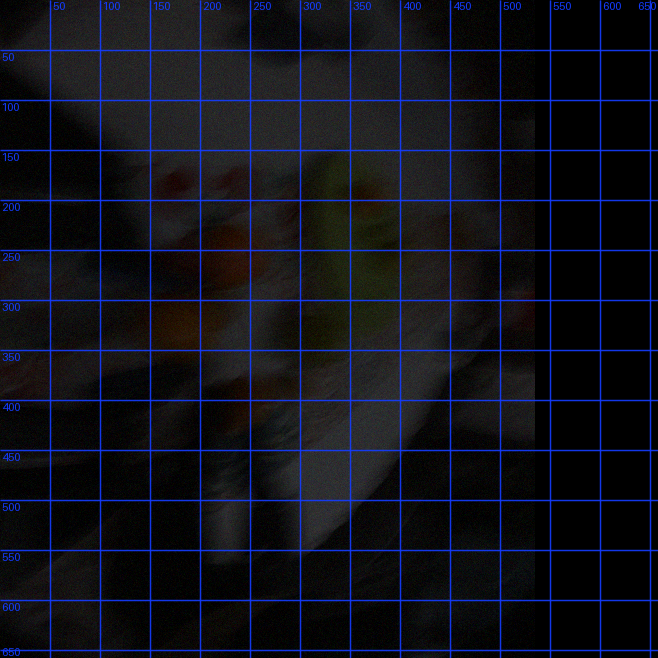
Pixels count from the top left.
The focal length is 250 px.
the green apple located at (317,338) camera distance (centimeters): 18.6
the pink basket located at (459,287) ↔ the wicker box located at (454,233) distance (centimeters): 19.0
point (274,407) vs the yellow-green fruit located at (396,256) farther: yellow-green fruit located at (396,256)
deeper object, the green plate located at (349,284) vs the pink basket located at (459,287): pink basket
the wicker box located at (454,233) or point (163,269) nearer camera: point (163,269)
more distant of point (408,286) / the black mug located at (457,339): black mug located at (457,339)
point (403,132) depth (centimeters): 42.8
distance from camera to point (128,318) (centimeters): 13.7
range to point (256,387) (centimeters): 14.3
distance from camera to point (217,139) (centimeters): 15.5
